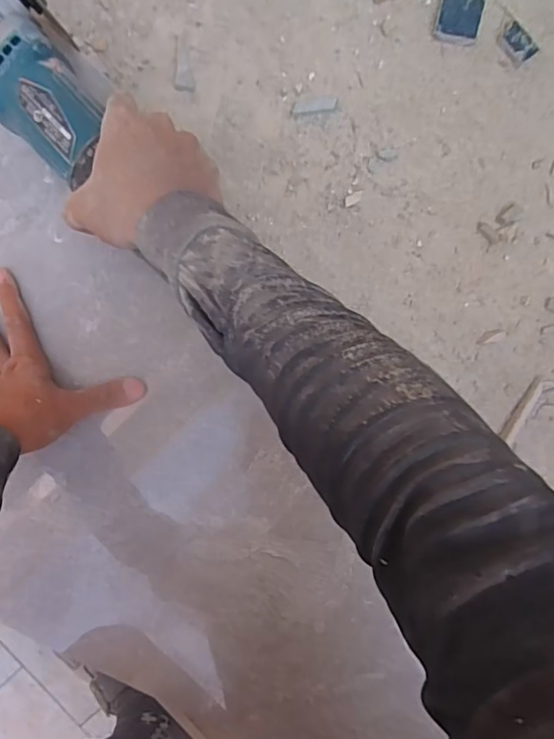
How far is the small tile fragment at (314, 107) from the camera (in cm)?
47.3
